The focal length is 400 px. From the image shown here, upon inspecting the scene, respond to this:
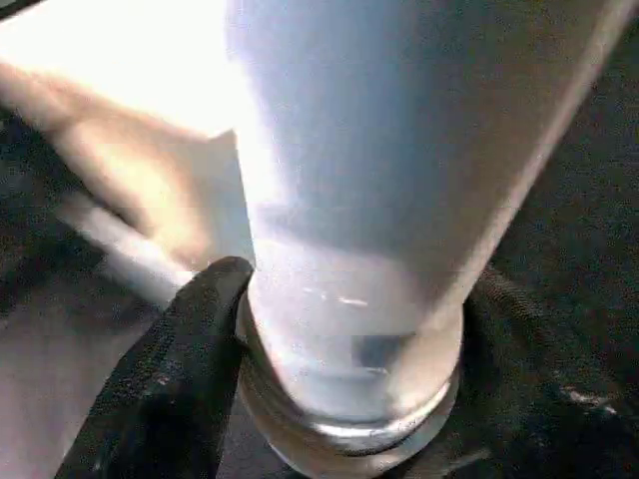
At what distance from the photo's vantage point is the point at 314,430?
0.087m

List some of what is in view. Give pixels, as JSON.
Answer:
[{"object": "leg", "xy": [359, 200]}]

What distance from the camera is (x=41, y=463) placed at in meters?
0.154

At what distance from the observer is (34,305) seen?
0.636 ft

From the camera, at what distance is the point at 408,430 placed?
0.088m

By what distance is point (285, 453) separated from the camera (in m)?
0.089
